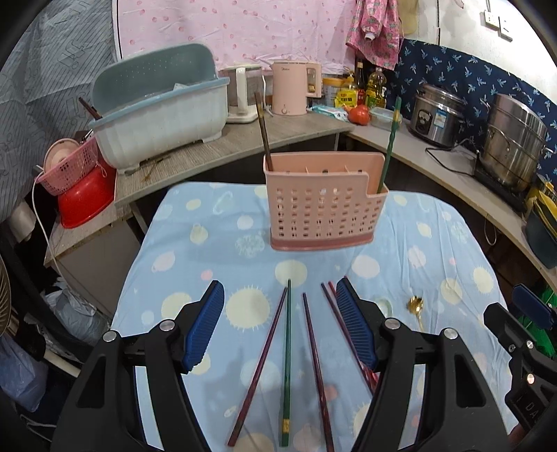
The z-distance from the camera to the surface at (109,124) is 34.5 centimeters.
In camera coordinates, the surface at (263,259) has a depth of 34.4 centimeters.
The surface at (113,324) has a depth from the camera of 24.1 centimeters.
